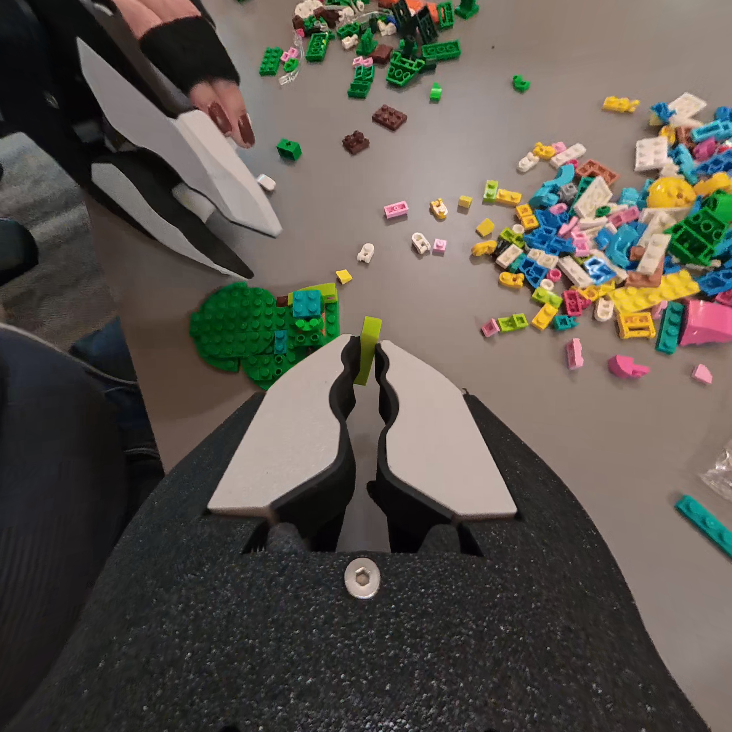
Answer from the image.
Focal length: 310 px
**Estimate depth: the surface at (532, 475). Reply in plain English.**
The z-distance from the camera to the surface at (532, 475) is 70 mm.

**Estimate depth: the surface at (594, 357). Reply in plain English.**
The z-distance from the camera to the surface at (594, 357) is 176 mm.

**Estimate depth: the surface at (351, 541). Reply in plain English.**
The z-distance from the camera to the surface at (351, 541) is 158 mm.

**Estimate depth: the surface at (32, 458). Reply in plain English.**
The z-distance from the camera to the surface at (32, 458) is 189 mm.

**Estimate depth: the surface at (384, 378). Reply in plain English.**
The z-distance from the camera to the surface at (384, 378) is 101 mm.

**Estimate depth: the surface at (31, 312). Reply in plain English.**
The z-distance from the camera to the surface at (31, 312) is 1146 mm.

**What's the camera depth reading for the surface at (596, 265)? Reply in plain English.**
Along the camera's viewing axis, the surface at (596, 265) is 184 mm out.

